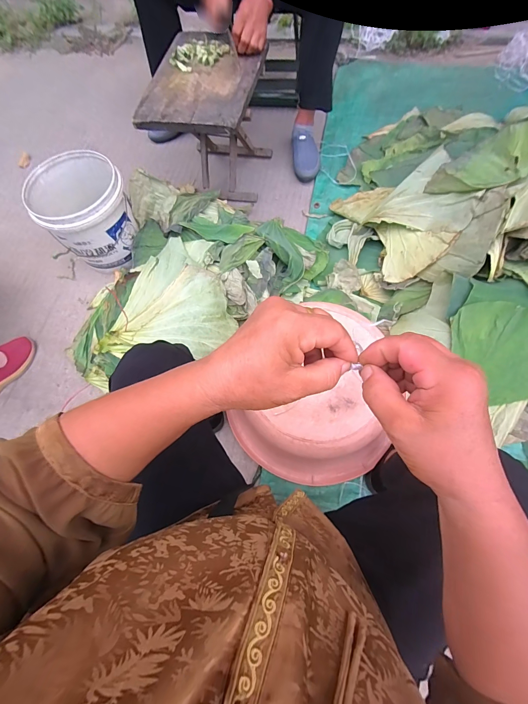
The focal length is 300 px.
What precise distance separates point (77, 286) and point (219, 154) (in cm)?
74.0

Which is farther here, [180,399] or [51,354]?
[51,354]

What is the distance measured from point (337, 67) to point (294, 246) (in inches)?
43.58

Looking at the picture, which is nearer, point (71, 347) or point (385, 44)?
point (71, 347)

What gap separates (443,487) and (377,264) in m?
0.85

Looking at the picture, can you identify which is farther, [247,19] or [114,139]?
[114,139]

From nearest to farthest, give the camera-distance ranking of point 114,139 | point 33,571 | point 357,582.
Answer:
point 33,571, point 357,582, point 114,139

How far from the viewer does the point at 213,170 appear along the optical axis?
1.19m

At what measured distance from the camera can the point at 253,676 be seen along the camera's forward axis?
0.531 feet

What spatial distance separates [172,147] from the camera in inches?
49.09

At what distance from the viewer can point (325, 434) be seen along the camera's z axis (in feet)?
2.05

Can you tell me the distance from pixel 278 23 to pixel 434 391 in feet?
6.97

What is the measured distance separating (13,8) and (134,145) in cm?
130.4

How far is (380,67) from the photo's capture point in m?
1.40

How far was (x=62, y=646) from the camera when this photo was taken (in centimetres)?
14.8

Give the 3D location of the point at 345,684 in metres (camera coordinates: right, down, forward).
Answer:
(0.047, 0.191, 0.172)

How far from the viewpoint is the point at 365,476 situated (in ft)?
2.41

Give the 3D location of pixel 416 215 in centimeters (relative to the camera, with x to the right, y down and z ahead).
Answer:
(43.9, -39.1, 86.4)

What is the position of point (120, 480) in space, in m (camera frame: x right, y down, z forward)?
(-0.113, 0.101, 0.236)

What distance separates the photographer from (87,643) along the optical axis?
0.15 metres

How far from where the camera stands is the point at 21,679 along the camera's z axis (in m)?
0.13

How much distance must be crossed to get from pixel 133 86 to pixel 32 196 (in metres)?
1.02

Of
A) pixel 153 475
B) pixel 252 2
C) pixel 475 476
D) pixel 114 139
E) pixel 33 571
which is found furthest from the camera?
pixel 114 139
